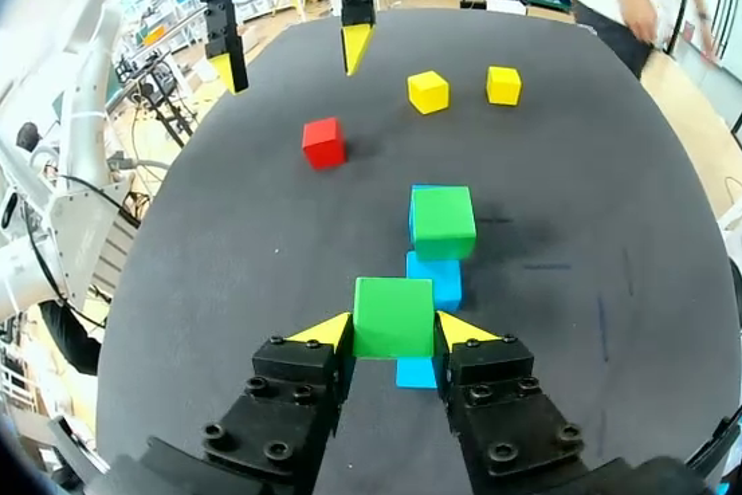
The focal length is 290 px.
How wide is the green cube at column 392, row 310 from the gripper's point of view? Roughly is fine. 3 cm
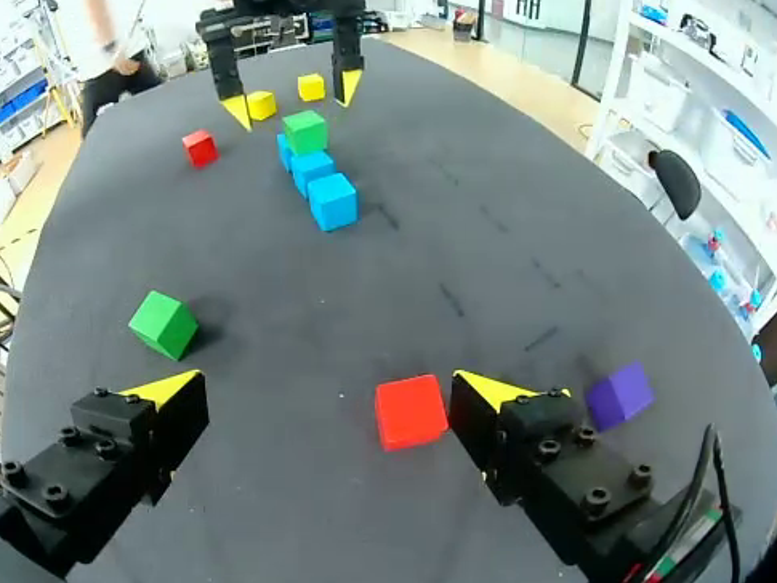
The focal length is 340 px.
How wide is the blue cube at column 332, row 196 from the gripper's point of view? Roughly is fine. 4 cm
